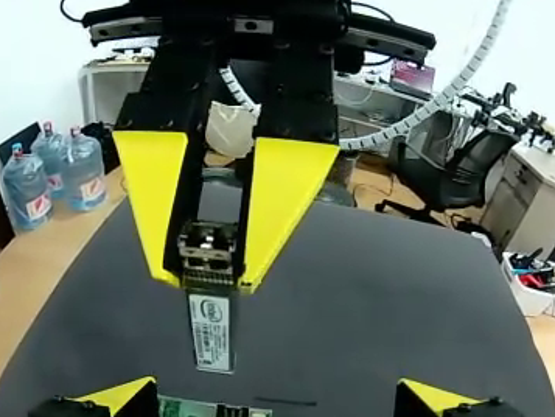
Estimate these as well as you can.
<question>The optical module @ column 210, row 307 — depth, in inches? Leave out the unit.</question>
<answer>3.3</answer>
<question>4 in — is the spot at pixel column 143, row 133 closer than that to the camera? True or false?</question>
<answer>True.</answer>
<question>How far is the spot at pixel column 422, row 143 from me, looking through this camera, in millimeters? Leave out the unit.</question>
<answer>2582</answer>
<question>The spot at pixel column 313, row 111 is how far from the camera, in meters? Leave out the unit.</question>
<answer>0.085</answer>
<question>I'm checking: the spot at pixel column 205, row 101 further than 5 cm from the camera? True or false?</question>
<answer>True.</answer>
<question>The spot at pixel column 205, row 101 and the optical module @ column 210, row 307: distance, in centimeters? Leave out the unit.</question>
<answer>6.0</answer>
